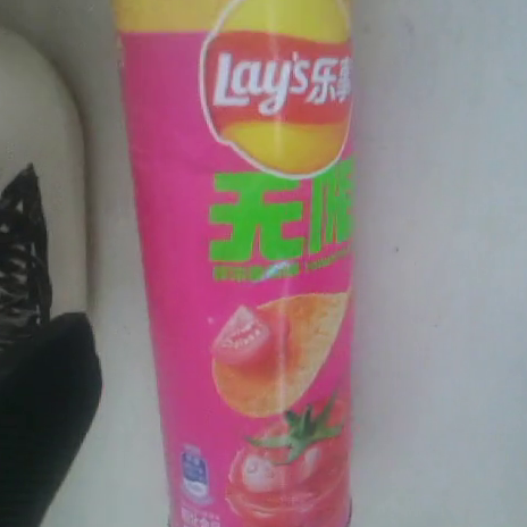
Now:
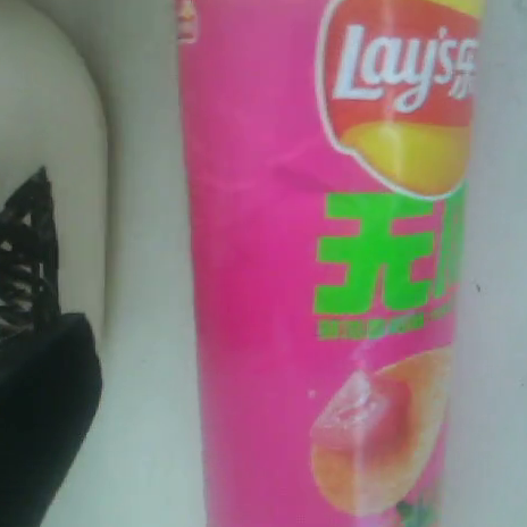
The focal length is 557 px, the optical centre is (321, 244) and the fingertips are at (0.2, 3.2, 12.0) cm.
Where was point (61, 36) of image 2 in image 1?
[36, 53]
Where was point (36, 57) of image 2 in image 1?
[18, 72]
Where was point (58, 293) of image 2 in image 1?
[48, 268]
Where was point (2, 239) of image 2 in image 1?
[1, 222]
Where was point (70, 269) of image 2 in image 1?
[57, 247]
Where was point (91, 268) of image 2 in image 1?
[74, 248]
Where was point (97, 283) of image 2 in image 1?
[80, 260]
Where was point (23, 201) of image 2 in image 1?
[15, 192]
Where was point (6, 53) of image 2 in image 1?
out of view
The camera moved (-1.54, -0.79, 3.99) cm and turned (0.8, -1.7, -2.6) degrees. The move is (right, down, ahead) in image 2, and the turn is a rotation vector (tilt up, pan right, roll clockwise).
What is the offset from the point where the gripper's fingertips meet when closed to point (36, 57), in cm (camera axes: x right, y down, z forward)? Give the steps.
Same point in image 1: (18, 72)
Lens distortion: small, but there's too little parallax to triangulate reliably
Depth ≈ 16.5 cm
Right of the camera = (x − centre x) × depth ÷ focal length = (36 − 321) × 16.5 ÷ 557 = -8.4 cm
Down from the camera = (y − centre y) × depth ÷ focal length = (57 − 244) × 16.5 ÷ 557 = -5.5 cm
Offset = (right, down, depth) − fingertips = (-8.4, -5.5, 16.5) − (0.2, 3.2, 12.0) = (-8.6, -8.7, 4.5) cm
Would the fingertips close on that exact spot? no
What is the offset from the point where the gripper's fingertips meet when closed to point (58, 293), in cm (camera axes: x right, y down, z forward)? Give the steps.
Same point in image 1: (48, 268)
Lens distortion: small
Without the rotation = (48, 268) rotated by (-0.8, 1.7, 2.6) degrees = (67, 264)
Shift in y = 264 − 293 = -29 px
Pixels from centre = 264 − 244 = 20 px
Depth = (focal length × move down − pixels from centre × move ahead) ÷ shift = (557 × (-0.79) − 20 × 3.99) ÷ (-29) = (-440.03 − 79.8) ÷ (-29) = -519.83 ÷ (-29) = 17.9 cm
Right of the camera ≈ -8.3 cm
Down from the camera ≈ 1.6 cm
Offset = (right, down, depth) − fingertips = (-8.3, 1.6, 17.9) − (0.2, 3.2, 12.0) = (-8.5, -1.6, 5.9) cm
Would the fingertips close on that exact spot? no
